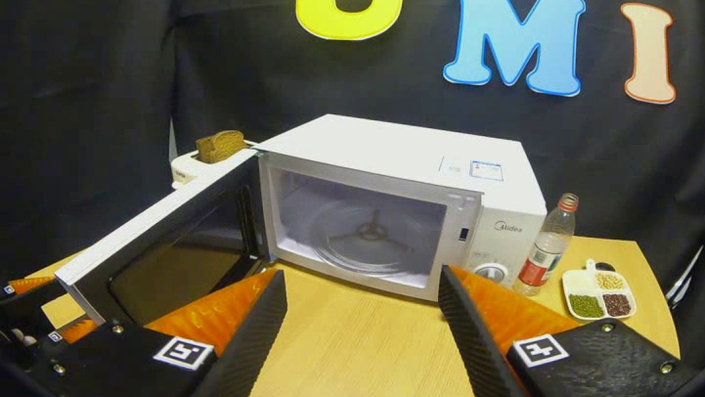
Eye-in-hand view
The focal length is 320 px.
Q1. Is the tabletop near 360,352 more distant from the camera than 7.4 inches? Write 1 for yes and 0 for no.
A1. 1

Q2. which of the surface at 246,107 and the divided dish near 600,293 does the camera see from farther away
A2. surface at 246,107

Q3. What is the Euclidean distance between the divided dish near 600,293 and the tabletop near 360,352, in inches? Number only.
A3. 17.5

Q4. Can you see whether the surface at 413,68 or the surface at 255,181 is farther from the camera?
A4. surface at 413,68

Q5. The bottle near 548,244 is less than 32 inches from camera, true? Write 1 for yes and 0 for no.
A5. 1

Q6. Compute the norm of the vector from the surface at 255,181 to the bottle near 548,244. Answer in inches. Number only.
A6. 18.6

